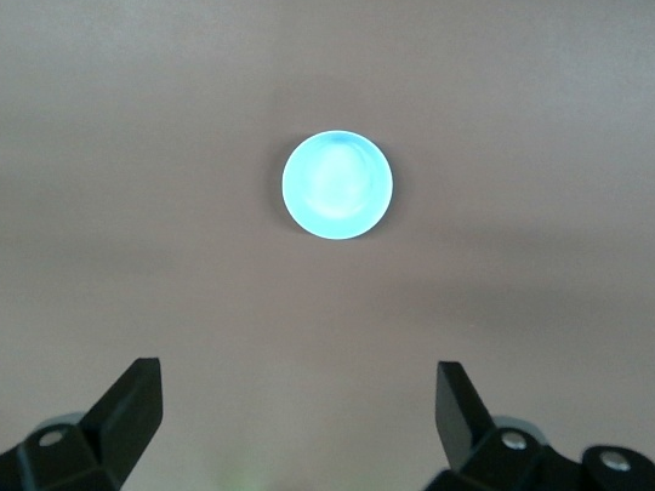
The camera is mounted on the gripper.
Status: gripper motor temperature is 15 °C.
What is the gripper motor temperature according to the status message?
The gripper motor temperature is 15 °C.
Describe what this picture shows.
A round, light blue object that looks like a bowl sits on a plain greyish surface, with two black gripper fingers at the bottom corners of the view.
I want to know the distance between the gripper fingertips and the blue bowl at pixel [337, 184]. I need it in meters. Reply in plain English.
0.387 m from the fingertips.
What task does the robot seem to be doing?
Possibly reaching for a bowl
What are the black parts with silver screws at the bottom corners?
They look like the fingers of the gripper.
